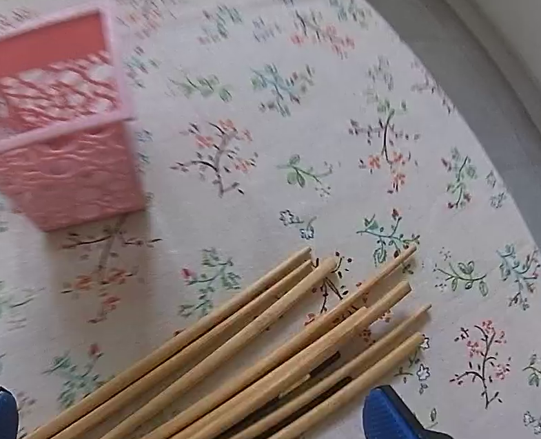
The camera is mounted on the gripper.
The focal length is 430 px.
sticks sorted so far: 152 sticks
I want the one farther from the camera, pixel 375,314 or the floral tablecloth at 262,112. The floral tablecloth at 262,112.
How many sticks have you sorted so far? I have sorted 152 sticks so far.
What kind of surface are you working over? It is a table surface covered with a white floral-patterned cloth.
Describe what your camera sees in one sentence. Several thin wooden sticks lie beside a pink openwork container on a white cloth with a floral print, with blue-tipped gripper fingers at the lower edges.
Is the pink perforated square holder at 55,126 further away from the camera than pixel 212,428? No.
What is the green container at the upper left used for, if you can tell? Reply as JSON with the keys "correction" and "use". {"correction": "The container at the upper left is pink, not green.", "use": "It is empty as far as can be seen, but it looks suited to holding small items."}
